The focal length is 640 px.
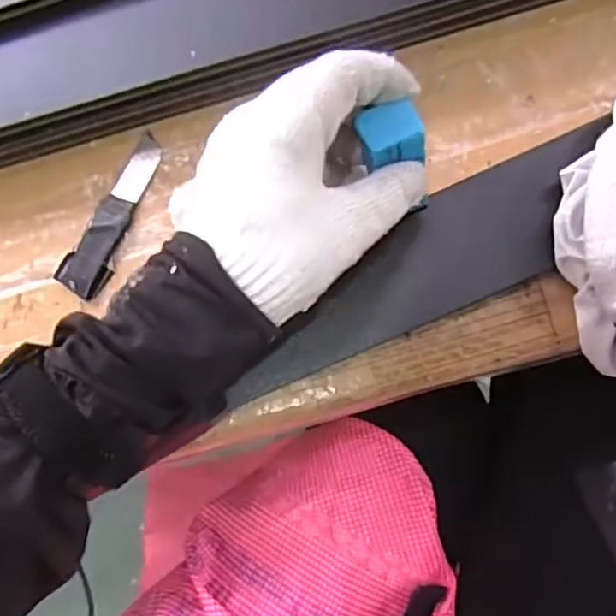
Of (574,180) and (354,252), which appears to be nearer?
(354,252)

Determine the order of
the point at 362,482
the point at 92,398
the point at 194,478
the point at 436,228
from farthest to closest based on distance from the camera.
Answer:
the point at 194,478, the point at 362,482, the point at 436,228, the point at 92,398

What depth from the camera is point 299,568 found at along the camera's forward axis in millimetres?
392

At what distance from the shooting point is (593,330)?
321 millimetres

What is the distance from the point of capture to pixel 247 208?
0.25 m

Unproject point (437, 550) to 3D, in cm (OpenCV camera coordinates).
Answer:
(8.0, 14.9, 39.5)

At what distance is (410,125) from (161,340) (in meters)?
0.14

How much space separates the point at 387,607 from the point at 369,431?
105 mm

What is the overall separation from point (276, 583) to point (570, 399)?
22.7 centimetres

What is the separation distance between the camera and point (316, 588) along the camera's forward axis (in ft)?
1.27

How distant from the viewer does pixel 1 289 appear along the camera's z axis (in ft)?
1.25

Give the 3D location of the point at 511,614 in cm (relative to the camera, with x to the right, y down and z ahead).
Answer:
(13.1, 19.8, 41.5)

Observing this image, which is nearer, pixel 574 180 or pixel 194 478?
pixel 574 180

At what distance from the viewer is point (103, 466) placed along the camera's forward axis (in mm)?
250

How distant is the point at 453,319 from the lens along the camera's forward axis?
0.34 metres

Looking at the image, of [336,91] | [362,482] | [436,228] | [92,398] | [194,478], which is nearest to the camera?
[92,398]

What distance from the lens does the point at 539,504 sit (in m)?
0.43

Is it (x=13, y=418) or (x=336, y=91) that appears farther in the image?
(x=336, y=91)

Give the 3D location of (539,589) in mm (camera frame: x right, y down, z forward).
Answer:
(147, 179, 408)

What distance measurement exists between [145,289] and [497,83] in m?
0.23

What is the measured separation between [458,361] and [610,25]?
0.653ft

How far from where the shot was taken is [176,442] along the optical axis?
12.00 inches

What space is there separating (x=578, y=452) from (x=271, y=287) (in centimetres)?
28.8
